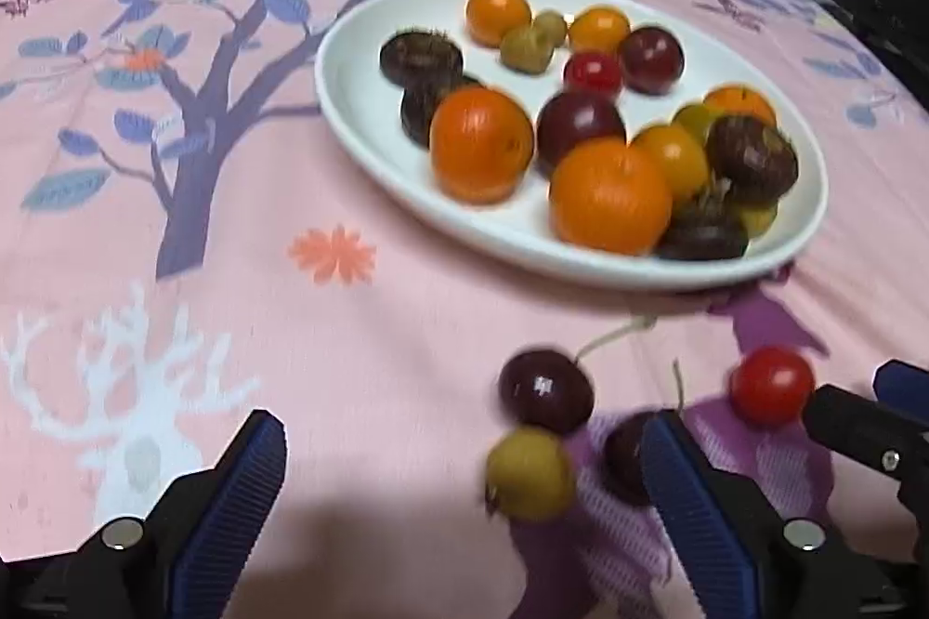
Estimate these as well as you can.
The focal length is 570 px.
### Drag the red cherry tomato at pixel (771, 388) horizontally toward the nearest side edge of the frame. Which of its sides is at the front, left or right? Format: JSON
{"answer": "right"}

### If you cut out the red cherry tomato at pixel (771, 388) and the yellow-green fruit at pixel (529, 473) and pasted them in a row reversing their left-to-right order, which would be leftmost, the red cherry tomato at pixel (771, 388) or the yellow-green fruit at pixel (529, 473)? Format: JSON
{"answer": "the red cherry tomato"}

